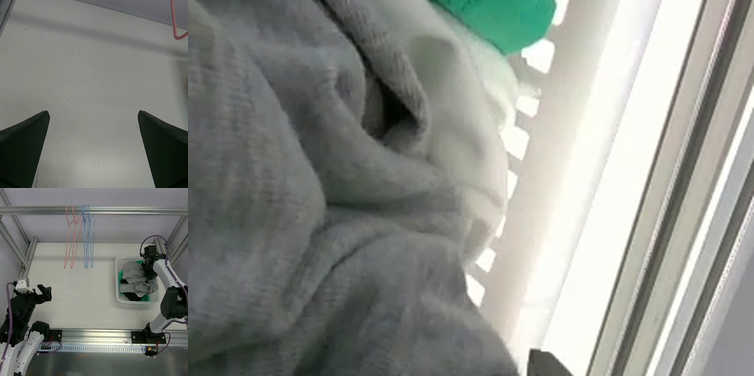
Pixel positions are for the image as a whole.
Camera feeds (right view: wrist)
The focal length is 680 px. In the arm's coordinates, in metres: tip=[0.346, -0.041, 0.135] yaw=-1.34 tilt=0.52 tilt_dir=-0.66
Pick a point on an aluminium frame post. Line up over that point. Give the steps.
Aluminium frame post: at (727, 206)
Where the gripper would land: (459, 364)
Gap right in the picture ≈ 0.170 m
Gap up in the picture ≈ -0.037 m (as if seen from straight overhead; perspective puts the point's pixel above the landing spot)
Picture right, in the arm's axes = (cos(yaw), sin(yaw)) = (cos(-1.34), sin(-1.34)) = (0.229, -0.973)
Picture up, in the arm's axes = (-sin(yaw), cos(yaw)) = (0.973, 0.229)
Move = gap right × picture right + gap up × picture up = 0.170 × (0.229, -0.973) + (-0.037) × (0.973, 0.229) = (0.003, -0.174) m
New position = tip + move = (0.346, -0.041) + (0.003, -0.174) = (0.349, -0.215) m
Distance to move = √(0.003² + (-0.174)²) = 0.174 m
Lined up before moving (within 0.02 m)? 0.174 ≥ 0.02, so no
